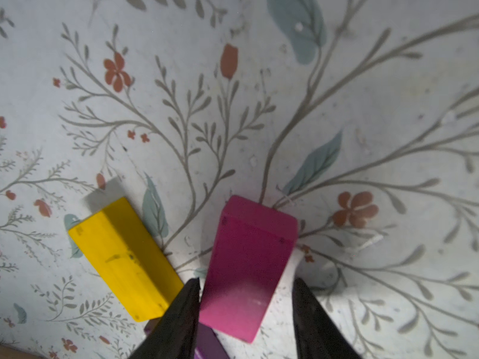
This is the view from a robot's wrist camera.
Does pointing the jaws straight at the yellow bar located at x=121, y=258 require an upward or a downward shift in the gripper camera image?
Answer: up
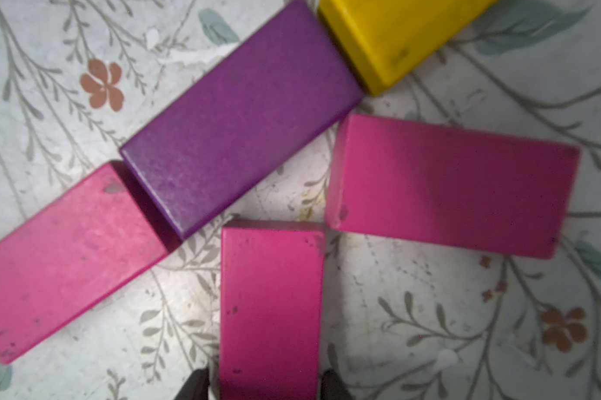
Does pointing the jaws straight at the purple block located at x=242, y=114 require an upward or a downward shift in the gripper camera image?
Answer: up
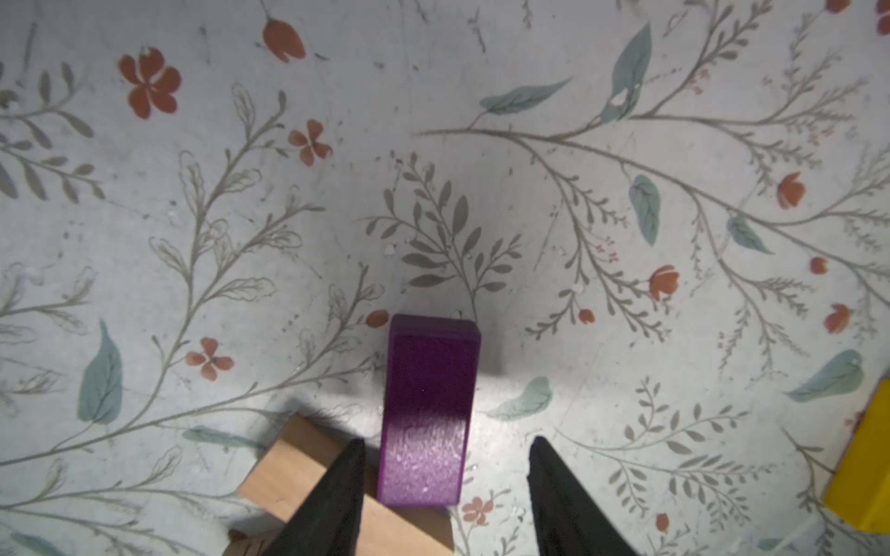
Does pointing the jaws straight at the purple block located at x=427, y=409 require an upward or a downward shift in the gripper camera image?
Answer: up
